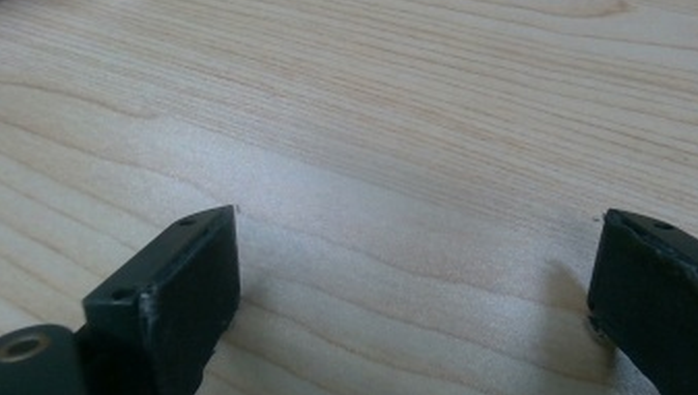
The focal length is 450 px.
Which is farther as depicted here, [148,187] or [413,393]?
[148,187]

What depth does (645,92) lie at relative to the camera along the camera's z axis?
0.421ft

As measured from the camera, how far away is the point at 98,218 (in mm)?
115

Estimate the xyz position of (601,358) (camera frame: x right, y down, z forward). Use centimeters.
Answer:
(5.4, 3.5, 9.2)

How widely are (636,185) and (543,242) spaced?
0.104 feet

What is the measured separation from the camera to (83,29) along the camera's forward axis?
0.15m

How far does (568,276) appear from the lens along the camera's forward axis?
0.10 metres

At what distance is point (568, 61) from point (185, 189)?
0.12m

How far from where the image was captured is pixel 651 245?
7.0 cm

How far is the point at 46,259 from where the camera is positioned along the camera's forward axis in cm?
11.0

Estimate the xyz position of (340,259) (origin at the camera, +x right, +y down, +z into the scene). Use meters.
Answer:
(-0.002, 0.015, 0.107)

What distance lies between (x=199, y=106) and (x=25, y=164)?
4.8 centimetres

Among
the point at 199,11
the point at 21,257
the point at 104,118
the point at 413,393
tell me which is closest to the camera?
the point at 413,393

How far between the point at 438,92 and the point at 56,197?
10.6cm

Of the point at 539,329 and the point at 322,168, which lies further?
the point at 322,168

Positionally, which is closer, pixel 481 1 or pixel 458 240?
pixel 458 240

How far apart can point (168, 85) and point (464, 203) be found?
0.305ft

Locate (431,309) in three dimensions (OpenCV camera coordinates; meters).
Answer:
(0.019, 0.025, 0.099)

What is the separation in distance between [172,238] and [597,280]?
0.08 meters

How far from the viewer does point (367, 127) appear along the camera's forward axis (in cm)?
12.6

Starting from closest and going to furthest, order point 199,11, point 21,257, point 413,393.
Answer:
point 413,393
point 21,257
point 199,11

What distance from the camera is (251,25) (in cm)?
14.9

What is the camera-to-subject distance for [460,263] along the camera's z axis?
10.5cm
